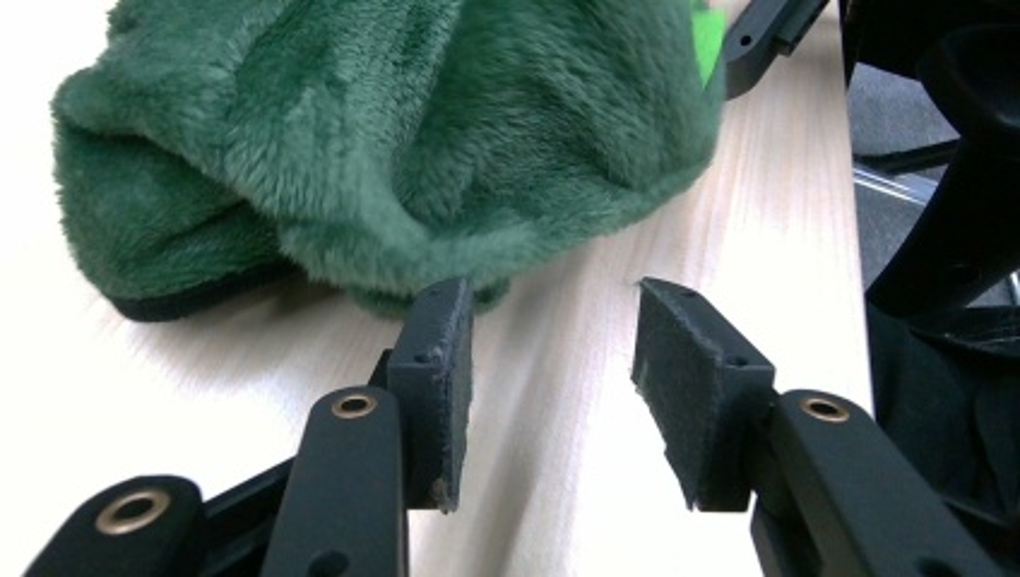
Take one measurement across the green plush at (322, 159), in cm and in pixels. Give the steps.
Physical size ~ 16.7 cm
Opposite edges: (58, 159), (708, 159)
Apparent size = 708 - 58 = 650 px
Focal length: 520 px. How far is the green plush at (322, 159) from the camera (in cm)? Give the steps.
Distance from the camera = focal length * physical size / apparent size = 520 * 16.7 / 650 = 13.4 cm
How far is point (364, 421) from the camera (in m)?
0.066
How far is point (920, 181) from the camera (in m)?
1.231
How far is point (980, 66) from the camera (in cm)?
26.0
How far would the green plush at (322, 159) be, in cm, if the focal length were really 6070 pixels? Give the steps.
Distance from the camera = focal length * physical size / apparent size = 6070 * 16.7 / 650 = 156.0 cm
